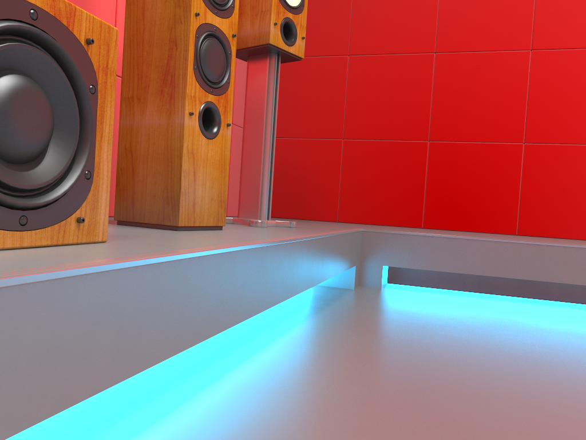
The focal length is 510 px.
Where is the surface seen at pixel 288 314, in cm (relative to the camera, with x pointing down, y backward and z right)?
(29, -155, -1)

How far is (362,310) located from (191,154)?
0.78 meters

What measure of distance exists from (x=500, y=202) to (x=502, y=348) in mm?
1641

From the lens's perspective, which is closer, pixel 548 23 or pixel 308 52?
pixel 548 23

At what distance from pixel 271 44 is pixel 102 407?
53.8 inches

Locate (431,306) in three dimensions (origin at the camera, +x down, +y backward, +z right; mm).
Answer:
(314, -1853, 505)

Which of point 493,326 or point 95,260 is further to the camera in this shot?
point 493,326

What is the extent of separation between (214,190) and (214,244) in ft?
1.55

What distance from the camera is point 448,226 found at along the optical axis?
9.41ft

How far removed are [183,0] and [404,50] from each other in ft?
6.38

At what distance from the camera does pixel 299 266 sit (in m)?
1.33

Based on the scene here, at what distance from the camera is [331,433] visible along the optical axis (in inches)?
29.6

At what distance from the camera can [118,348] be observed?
622 millimetres

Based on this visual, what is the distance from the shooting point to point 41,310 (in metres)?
0.50

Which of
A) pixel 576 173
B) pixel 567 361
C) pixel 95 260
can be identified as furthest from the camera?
pixel 576 173

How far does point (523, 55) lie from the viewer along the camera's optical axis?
2743mm

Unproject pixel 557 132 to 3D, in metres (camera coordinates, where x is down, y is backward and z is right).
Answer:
(-0.46, -2.70, 1.41)

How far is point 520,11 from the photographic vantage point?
2748mm

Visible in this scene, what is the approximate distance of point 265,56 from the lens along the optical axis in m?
1.88

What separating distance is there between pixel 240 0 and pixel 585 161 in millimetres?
1964

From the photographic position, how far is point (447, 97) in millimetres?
2865

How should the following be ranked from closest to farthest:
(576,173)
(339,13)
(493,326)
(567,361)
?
(567,361), (493,326), (576,173), (339,13)

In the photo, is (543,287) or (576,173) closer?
(543,287)
